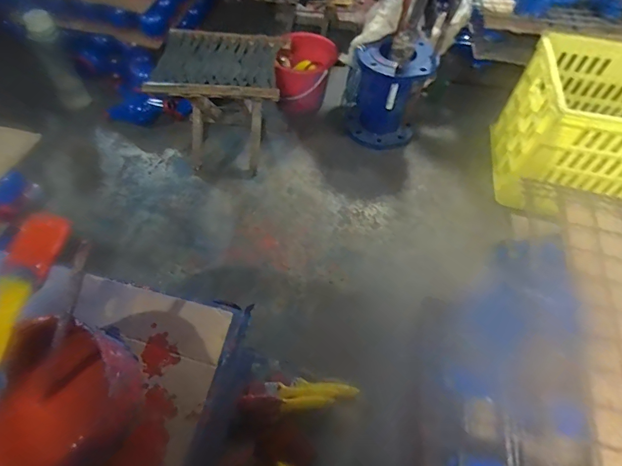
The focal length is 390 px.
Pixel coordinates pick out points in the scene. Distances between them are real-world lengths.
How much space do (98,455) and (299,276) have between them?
528 millimetres

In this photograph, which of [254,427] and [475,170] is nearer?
[254,427]

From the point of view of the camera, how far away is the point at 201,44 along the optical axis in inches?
36.74

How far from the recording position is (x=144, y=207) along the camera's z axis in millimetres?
988

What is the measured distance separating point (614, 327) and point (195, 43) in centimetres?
96.5

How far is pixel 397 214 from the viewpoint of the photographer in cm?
103.3

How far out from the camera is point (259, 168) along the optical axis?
106.4 cm

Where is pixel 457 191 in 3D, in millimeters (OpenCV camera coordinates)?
(399, -112, 1086)

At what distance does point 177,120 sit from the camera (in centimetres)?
110.9

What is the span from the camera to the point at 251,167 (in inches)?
41.68

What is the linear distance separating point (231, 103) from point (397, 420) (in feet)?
2.989

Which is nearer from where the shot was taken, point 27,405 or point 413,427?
point 27,405

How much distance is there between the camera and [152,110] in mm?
1123

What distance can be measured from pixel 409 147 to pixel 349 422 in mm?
772

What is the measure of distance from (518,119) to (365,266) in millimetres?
579

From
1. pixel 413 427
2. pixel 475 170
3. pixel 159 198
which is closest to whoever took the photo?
pixel 413 427

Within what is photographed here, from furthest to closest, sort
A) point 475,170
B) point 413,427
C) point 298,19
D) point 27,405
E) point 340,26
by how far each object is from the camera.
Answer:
point 340,26 → point 298,19 → point 475,170 → point 413,427 → point 27,405

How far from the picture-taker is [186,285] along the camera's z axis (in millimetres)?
857

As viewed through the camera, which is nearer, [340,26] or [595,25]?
[595,25]

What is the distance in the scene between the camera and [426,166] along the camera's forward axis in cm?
112.7

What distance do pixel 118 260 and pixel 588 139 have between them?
1.062 meters

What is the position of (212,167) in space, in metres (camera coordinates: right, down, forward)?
(-0.274, -0.181, 1.059)

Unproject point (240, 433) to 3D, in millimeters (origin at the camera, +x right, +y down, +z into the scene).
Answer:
(-124, 352, 672)
